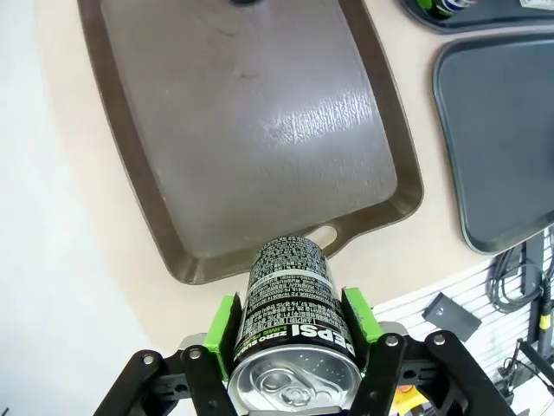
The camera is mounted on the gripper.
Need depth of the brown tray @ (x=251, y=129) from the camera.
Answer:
about 12.0 inches
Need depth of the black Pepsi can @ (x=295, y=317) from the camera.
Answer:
about 4.2 inches
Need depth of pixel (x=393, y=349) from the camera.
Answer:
about 3.6 inches
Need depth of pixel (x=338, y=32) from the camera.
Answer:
about 10.8 inches
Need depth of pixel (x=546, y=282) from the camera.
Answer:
about 21.0 inches
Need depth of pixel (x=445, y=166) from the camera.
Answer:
about 12.7 inches
